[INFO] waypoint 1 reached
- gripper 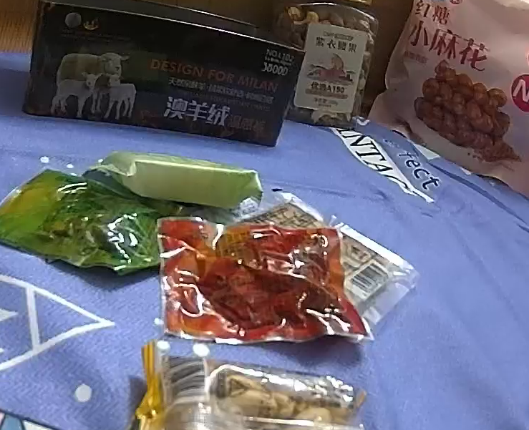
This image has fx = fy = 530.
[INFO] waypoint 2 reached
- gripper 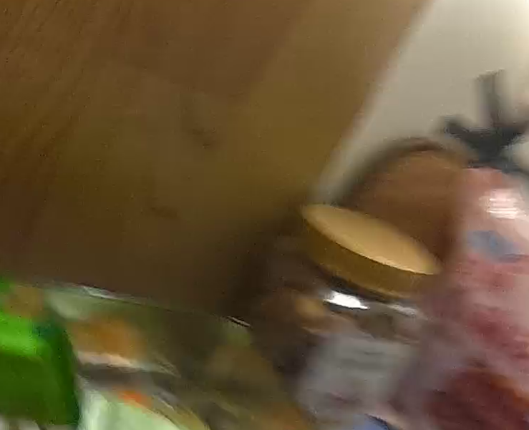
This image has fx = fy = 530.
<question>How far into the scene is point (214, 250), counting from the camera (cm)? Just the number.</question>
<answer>36.2</answer>
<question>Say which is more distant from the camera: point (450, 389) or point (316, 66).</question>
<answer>point (450, 389)</answer>
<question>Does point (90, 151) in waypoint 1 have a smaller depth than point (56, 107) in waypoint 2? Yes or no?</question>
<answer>no</answer>
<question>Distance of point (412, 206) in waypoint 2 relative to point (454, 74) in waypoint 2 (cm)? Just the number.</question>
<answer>10.7</answer>
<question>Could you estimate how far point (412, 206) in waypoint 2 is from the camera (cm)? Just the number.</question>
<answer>40.0</answer>
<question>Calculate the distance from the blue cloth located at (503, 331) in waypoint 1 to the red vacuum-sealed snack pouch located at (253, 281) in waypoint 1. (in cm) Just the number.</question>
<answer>17.5</answer>
